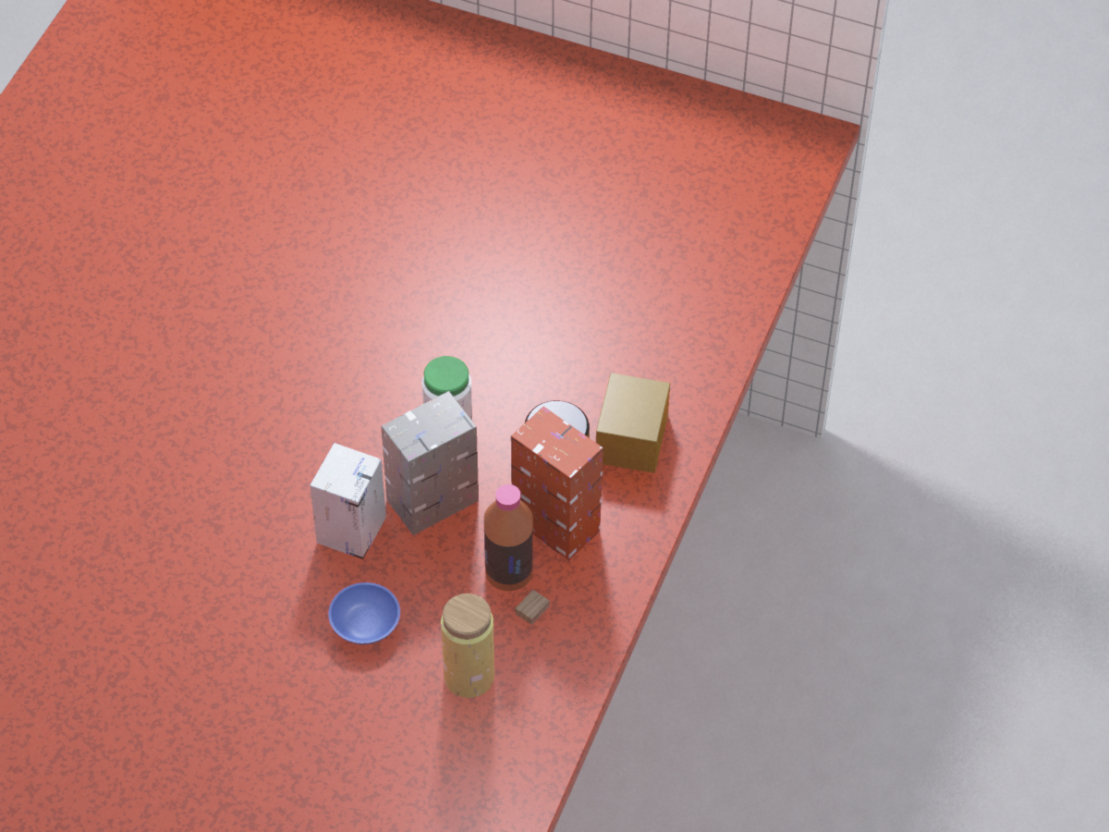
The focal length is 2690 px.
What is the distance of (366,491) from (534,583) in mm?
246

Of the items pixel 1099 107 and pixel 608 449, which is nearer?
pixel 608 449

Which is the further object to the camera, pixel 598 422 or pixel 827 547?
pixel 827 547

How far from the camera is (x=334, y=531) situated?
11.019 ft

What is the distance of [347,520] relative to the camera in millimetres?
3327

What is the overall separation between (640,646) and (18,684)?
1214 mm

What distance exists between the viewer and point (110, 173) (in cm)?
376.5

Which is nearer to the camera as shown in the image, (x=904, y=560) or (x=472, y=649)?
(x=472, y=649)

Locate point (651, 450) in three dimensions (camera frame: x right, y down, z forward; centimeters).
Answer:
(12.3, 4.4, 342.8)

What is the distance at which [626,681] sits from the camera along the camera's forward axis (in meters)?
4.16

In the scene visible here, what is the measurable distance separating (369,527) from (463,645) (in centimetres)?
27.0

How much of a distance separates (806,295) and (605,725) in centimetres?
73.2

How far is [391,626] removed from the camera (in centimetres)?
331.2

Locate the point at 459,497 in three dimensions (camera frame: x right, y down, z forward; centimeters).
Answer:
(-12.0, 10.4, 340.6)

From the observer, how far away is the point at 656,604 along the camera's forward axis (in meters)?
4.24

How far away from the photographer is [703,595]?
4254 mm

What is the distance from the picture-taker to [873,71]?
12.257 feet

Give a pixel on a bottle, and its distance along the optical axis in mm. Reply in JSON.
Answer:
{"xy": [508, 540], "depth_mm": 3267}
